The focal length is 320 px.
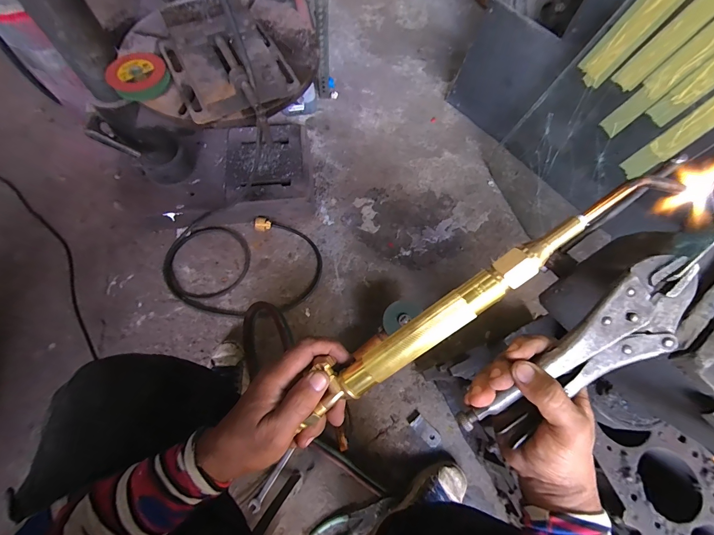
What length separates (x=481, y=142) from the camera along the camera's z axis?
1138 millimetres

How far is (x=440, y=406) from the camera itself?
789mm

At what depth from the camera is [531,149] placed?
0.97 m

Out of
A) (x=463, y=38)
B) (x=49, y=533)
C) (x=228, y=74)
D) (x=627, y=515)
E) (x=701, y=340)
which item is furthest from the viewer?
(x=463, y=38)

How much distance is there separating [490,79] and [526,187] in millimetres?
375

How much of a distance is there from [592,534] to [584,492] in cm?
2.7

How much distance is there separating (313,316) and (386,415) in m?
0.31

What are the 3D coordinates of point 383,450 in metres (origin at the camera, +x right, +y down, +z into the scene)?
(0.062, 0.429, 0.757)

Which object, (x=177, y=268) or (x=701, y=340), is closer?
(x=701, y=340)

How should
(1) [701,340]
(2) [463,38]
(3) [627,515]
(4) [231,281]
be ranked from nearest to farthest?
(1) [701,340] → (3) [627,515] → (4) [231,281] → (2) [463,38]

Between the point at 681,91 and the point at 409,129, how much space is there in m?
0.70

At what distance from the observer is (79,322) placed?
2.873 ft

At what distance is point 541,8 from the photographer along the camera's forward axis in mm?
1094

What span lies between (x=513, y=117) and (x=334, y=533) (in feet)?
4.08

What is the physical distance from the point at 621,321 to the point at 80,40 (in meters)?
0.93

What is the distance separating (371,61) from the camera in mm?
1323

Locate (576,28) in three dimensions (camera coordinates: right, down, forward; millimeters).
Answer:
(565, -616, 834)

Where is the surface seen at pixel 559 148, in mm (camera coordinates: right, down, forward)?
(555, -325, 889)

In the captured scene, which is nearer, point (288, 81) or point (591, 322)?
point (591, 322)

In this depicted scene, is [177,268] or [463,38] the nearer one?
[177,268]

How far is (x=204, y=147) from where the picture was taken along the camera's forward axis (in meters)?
0.99

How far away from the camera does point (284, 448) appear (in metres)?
0.27

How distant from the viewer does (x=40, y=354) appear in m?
0.83
